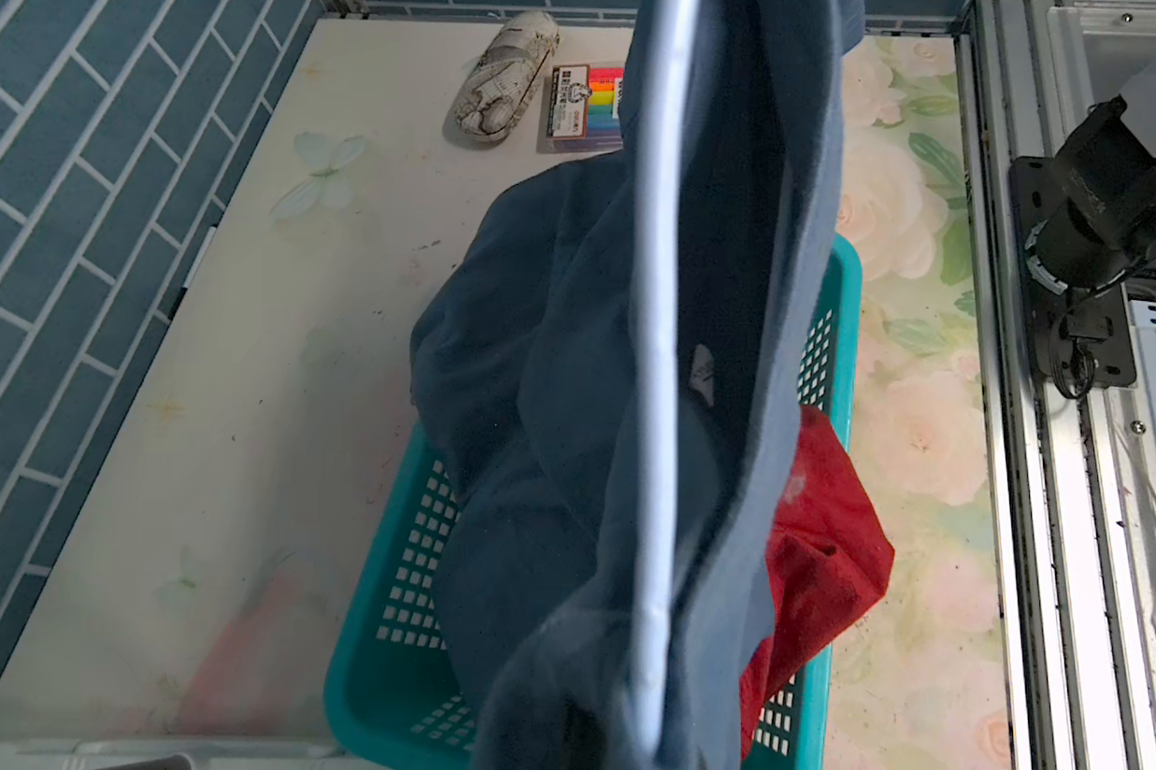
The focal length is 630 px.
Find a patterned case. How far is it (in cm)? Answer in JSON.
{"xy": [505, 76], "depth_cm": 61.1}
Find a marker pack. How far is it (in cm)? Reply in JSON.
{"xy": [584, 99], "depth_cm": 62.5}
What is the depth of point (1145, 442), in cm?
45.7
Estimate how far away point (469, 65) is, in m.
0.673
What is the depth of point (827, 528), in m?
0.337
